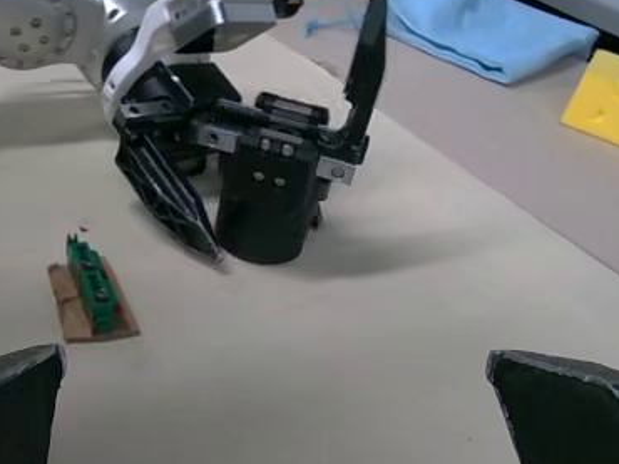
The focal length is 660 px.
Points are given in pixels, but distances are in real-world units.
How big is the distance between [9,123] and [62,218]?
104 mm

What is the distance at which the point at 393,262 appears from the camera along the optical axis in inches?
13.71

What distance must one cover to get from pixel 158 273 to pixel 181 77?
0.340 ft

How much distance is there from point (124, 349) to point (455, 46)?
541 mm

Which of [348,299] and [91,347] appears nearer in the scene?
[91,347]

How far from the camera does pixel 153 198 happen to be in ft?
1.038

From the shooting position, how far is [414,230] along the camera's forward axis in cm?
38.2

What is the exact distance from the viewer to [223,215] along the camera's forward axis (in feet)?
1.025

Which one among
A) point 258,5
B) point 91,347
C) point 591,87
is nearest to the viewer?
point 91,347

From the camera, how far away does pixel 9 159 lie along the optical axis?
1.128 feet

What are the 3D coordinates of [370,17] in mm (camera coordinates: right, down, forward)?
(24, -84, 275)

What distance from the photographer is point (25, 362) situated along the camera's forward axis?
8.6cm

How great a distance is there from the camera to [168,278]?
293mm

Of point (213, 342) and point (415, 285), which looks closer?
point (213, 342)

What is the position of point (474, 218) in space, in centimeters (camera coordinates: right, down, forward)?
(9.8, -0.7, 41.1)

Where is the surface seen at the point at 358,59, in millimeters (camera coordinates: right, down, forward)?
(20, -70, 281)

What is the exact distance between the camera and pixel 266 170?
0.290 meters

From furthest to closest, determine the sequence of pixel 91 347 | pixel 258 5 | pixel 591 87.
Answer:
pixel 591 87, pixel 258 5, pixel 91 347

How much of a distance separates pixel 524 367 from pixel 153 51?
0.890 feet

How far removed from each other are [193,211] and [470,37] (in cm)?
49.9

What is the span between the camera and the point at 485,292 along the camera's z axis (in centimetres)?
34.5

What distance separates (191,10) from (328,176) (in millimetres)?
97
